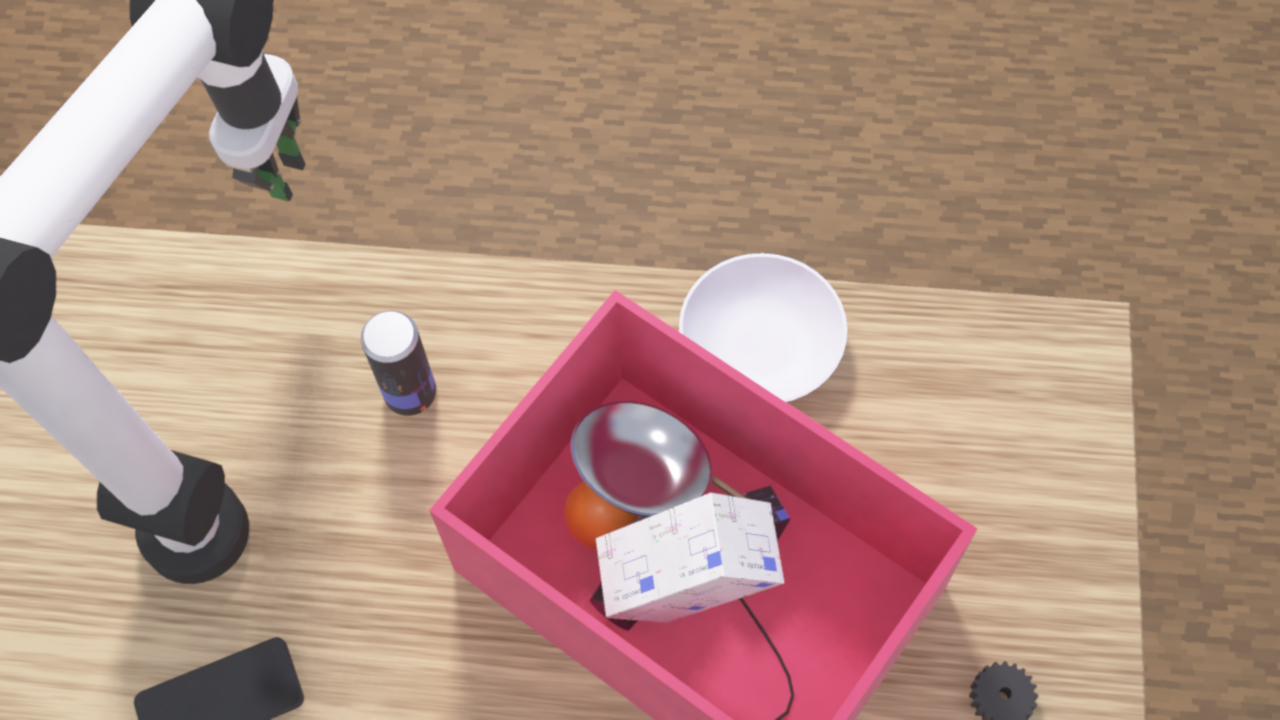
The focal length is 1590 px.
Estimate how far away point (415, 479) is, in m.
1.531
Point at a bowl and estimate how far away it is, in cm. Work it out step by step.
Location: (768, 322)
Edge pixels: (705, 274), (838, 361)
Size in pixels = √((838 - 705)² + (361 - 274)²) = 159 px
Real size ≈ 15.9 cm
Depth = focal length · real size / size in pixels = 1590 · 15.9 / 159 = 159.0 cm
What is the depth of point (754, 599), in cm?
147.2
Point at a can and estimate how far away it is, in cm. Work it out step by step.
Location: (399, 362)
Edge pixels: (372, 371), (425, 354)
Size in pixels = √((425 - 372)² + (371 - 354)²) = 56 px
Real size ≈ 5.1 cm
Depth = focal length · real size / size in pixels = 1590 · 5.1 / 56 = 144.8 cm
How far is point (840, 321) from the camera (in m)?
1.554
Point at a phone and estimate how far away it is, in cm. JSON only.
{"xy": [228, 688], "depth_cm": 144.1}
